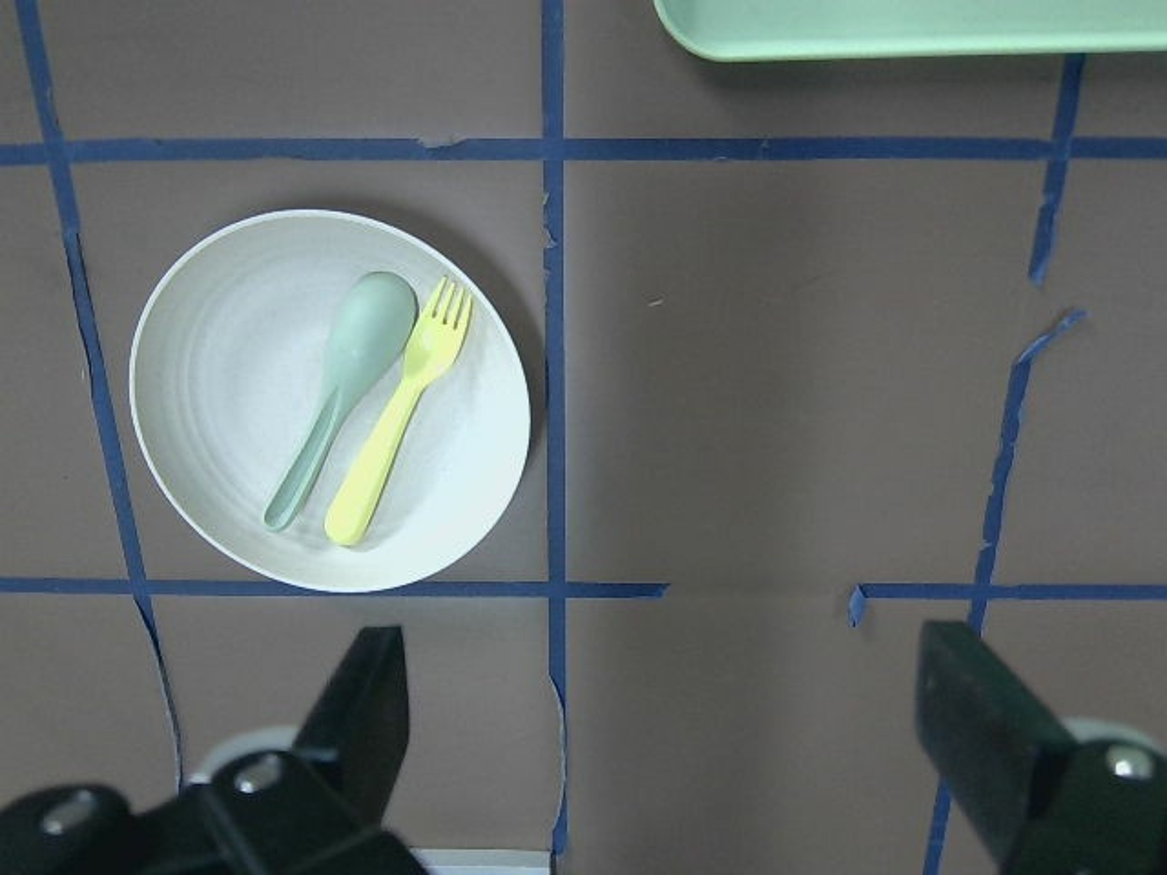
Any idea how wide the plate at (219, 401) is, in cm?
About 19.7 cm, judging by the image.
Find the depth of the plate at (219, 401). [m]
Somewhere near 0.441 m.
